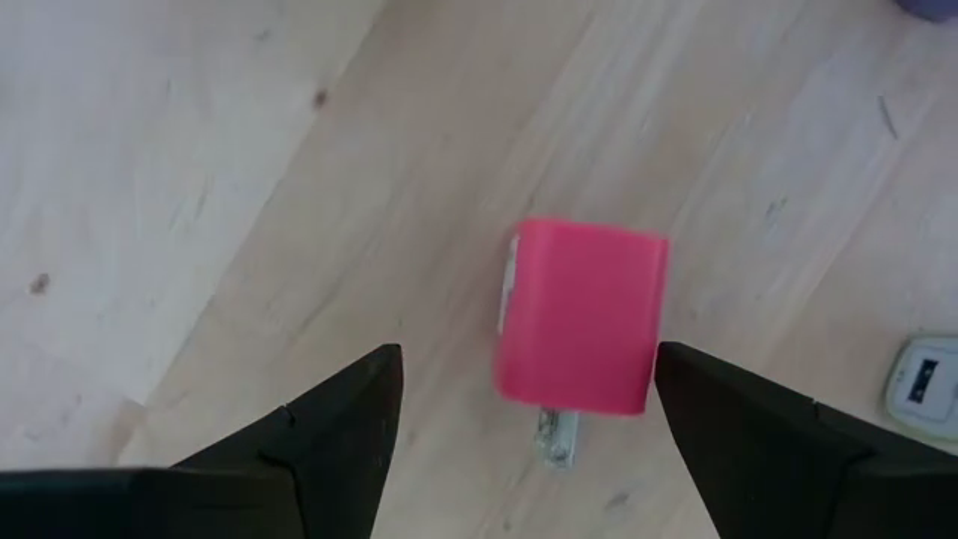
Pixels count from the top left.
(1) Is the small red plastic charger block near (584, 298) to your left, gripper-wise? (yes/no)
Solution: no
